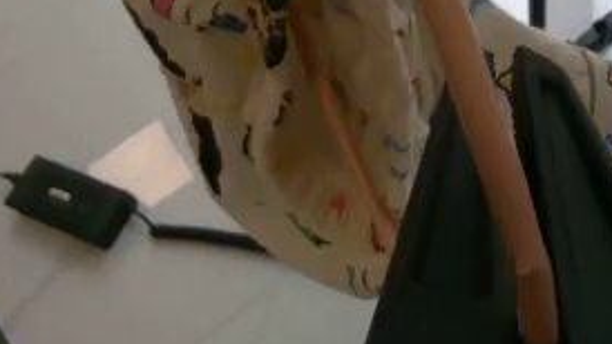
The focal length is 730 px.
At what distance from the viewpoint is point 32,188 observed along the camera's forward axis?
1.208 meters

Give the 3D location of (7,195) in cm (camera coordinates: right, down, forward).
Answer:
(-45.0, 3.0, 122.6)

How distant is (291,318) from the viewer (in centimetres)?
102.0

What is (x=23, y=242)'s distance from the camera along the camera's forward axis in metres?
1.198

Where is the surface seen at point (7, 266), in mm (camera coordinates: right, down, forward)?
(-435, 136, 1198)

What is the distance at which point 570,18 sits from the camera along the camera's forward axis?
0.994 m

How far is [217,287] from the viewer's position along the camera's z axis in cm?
107.2

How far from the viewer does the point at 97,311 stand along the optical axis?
3.682ft

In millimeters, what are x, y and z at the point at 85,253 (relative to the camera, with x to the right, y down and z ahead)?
(-315, 115, 1159)

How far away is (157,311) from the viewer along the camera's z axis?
3.582ft

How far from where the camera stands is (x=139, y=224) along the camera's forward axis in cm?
114.1

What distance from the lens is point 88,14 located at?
1280 mm
